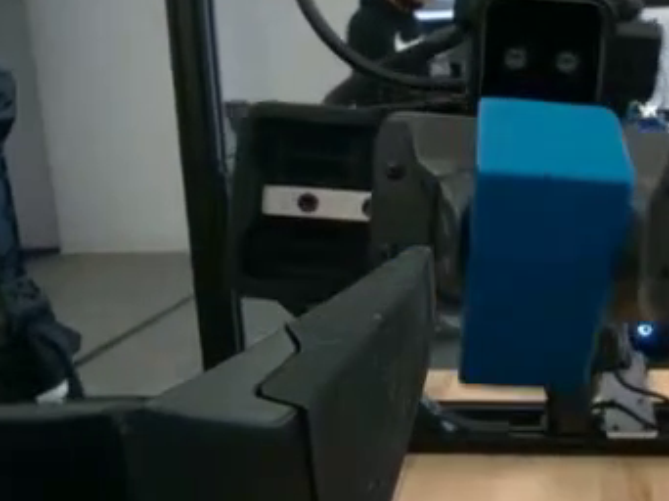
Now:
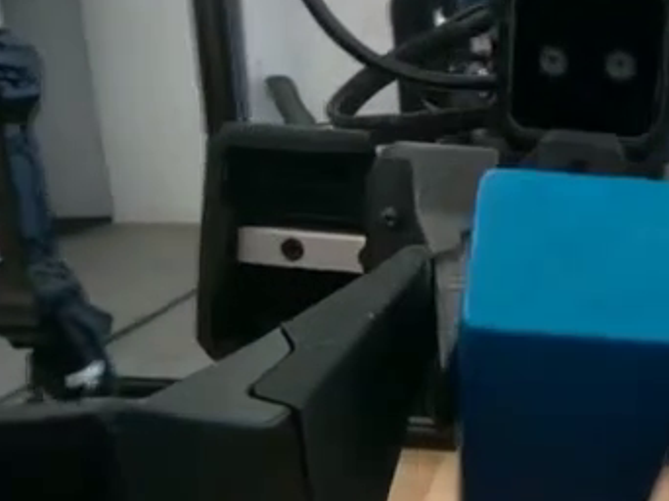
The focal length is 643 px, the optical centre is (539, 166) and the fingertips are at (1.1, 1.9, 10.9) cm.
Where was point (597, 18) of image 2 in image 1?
[550, 25]
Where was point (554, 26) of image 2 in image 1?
[517, 31]
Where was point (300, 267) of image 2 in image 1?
[314, 216]
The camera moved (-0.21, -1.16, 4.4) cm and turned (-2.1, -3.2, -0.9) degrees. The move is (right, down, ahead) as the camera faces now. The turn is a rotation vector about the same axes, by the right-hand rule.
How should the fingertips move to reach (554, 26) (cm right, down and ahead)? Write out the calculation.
Same point in image 1: (517, 31)
Lens distortion: too large to triangulate
Estimated depth ≈ 17.6 cm
Right of the camera = (x - centre x) · depth / focal length = (554 - 539) · 17.6 / 643 = 0.4 cm
Down from the camera = (y - centre y) · depth / focal length = (26 - 166) · 17.6 / 643 = -3.8 cm
Offset = (right, down, depth) - fingertips = (0.4, -3.8, 17.6) - (1.1, 1.9, 10.9) = (-0.7, -5.7, 6.7) cm
If I closed now, would that point be between the fingertips? no
